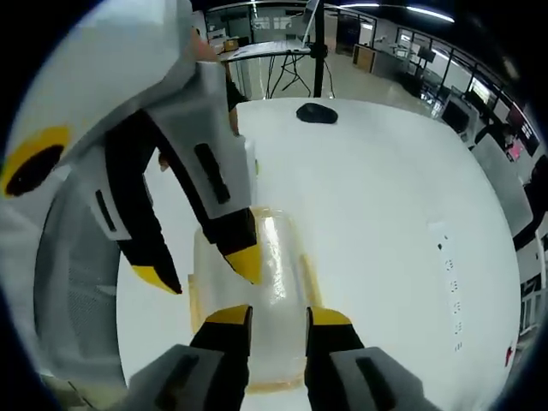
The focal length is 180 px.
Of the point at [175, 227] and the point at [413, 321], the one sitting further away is the point at [175, 227].
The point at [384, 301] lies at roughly twenty centimetres from the camera.
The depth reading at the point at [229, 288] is twenty-two centimetres.
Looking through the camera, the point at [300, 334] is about nineteen centimetres away.
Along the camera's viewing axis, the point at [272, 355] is eighteen centimetres out.
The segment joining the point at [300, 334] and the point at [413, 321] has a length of eighteen centimetres.
